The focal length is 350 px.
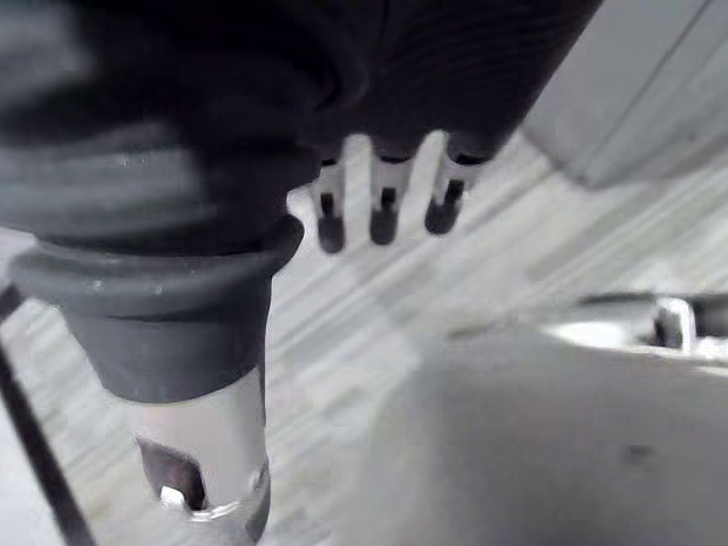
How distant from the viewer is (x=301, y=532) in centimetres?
56.2

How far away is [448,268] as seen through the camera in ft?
1.926

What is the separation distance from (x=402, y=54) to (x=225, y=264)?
4.5 centimetres

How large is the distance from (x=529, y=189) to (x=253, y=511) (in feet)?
1.988

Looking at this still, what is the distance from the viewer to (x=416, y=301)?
588 mm

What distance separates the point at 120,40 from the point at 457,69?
55mm

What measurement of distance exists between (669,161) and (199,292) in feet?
2.313

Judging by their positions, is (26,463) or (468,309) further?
(26,463)

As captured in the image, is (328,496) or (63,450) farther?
(63,450)

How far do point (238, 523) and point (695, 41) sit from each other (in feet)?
1.517

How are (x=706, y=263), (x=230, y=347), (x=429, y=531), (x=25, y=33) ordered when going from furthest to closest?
1. (x=706, y=263)
2. (x=429, y=531)
3. (x=230, y=347)
4. (x=25, y=33)

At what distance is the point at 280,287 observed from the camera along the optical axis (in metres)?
0.648

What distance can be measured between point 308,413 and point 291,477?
0.109 metres

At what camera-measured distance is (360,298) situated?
0.612 m

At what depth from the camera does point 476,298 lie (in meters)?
0.568

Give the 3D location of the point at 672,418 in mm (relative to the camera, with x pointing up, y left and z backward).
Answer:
(-68, -144, -165)

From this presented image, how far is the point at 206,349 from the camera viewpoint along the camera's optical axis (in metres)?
0.059

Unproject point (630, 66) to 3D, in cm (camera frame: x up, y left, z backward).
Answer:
(21.0, -27.0, -37.6)

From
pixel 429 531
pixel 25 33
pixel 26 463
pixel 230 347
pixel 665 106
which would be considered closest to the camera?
pixel 25 33

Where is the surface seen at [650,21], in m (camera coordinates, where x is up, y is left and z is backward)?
(0.223, -0.254, -0.327)

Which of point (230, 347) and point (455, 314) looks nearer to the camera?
point (230, 347)

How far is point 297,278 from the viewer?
64.4cm

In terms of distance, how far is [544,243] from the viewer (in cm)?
56.0
